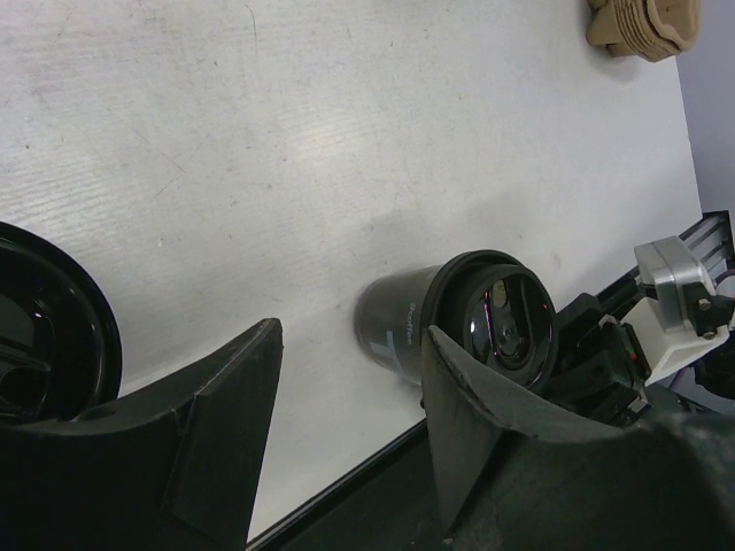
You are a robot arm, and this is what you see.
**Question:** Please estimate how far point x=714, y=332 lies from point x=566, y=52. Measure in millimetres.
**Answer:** ~328mm

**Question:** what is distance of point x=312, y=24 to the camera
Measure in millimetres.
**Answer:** I'd say 289mm.

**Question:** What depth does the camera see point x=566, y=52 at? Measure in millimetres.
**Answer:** It's about 441mm away.

